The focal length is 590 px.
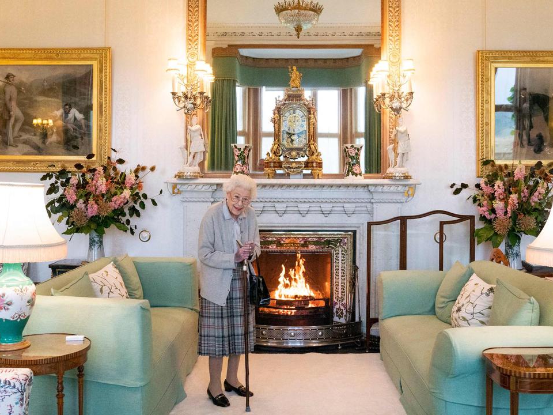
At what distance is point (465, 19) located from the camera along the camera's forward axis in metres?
5.72

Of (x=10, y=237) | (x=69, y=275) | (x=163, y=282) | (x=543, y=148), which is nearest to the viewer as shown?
(x=10, y=237)

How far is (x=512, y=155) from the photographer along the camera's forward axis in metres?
5.67

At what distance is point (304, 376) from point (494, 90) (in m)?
3.30

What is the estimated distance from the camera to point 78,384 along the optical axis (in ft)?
10.0

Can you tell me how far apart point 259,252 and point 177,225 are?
2.05 metres

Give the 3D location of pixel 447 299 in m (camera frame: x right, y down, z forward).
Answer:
(1.26, 0.68, 4.30)

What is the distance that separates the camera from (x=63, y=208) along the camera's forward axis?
5.51 metres

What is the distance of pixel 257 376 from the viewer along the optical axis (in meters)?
4.49

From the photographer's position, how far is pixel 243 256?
3.76 m

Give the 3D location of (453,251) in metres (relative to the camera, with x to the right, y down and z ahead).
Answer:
(1.75, 0.43, 5.76)

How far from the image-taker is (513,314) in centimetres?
313

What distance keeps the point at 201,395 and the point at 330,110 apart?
9.90ft

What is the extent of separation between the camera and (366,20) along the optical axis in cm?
582

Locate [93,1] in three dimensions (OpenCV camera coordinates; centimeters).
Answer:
(-182, -205, 593)

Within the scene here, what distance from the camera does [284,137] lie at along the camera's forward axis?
228 inches

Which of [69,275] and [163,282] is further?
[163,282]

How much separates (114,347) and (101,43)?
3.77 metres

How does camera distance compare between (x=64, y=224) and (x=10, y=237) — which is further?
(x=64, y=224)

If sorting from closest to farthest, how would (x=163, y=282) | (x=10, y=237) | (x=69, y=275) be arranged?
(x=10, y=237)
(x=69, y=275)
(x=163, y=282)

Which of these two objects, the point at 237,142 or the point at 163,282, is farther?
the point at 237,142

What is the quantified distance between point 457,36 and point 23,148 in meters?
4.43

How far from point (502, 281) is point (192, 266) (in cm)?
242
